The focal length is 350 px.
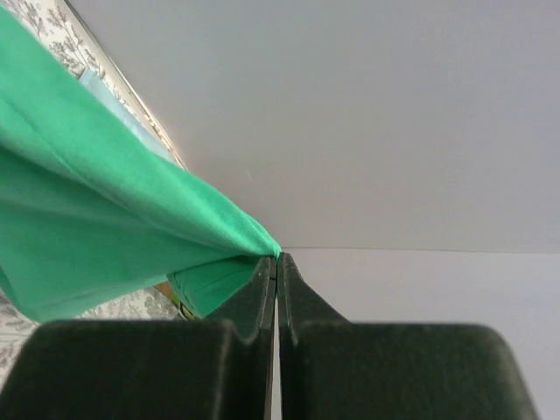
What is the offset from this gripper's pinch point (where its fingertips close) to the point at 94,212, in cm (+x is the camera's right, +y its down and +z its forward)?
(-8.7, -2.0, 1.3)

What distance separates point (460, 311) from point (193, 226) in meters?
0.41

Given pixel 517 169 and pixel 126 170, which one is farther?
pixel 517 169

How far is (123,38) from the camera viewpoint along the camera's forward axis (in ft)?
1.58

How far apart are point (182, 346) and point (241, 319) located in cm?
4.6

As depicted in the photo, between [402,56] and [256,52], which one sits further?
[256,52]

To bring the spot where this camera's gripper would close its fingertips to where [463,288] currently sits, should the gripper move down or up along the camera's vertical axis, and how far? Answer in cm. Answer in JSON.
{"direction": "down", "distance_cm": 7.9}

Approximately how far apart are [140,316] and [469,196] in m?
0.49

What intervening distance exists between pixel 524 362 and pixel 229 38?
497 millimetres

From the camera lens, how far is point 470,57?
13.01 inches

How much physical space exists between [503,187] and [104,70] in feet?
1.83

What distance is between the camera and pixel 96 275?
17.0 cm

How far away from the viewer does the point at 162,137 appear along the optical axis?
58.0 centimetres

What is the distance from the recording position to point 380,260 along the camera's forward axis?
1.788 ft

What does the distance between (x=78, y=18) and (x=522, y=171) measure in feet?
1.98

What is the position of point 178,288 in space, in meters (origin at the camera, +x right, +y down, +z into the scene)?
(-0.050, 0.036, 0.168)

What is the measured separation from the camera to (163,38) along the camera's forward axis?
0.46 meters

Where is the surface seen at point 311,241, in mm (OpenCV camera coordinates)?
(57, 49, 618)

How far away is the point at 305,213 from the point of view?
577 millimetres

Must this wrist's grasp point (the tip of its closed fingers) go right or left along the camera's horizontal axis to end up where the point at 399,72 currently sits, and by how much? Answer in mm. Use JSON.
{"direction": "right", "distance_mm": 129}

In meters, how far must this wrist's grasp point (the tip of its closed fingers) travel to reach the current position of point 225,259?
0.03

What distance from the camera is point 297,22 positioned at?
0.38 metres

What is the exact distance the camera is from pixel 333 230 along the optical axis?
1.895 ft

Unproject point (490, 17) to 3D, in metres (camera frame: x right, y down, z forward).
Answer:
(0.188, -0.176, 0.304)

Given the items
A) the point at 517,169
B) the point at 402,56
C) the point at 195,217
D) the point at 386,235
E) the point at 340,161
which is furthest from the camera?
the point at 386,235

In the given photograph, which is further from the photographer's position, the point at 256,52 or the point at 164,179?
the point at 256,52

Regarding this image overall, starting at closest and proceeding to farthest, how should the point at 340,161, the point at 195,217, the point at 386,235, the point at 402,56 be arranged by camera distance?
1. the point at 195,217
2. the point at 402,56
3. the point at 340,161
4. the point at 386,235
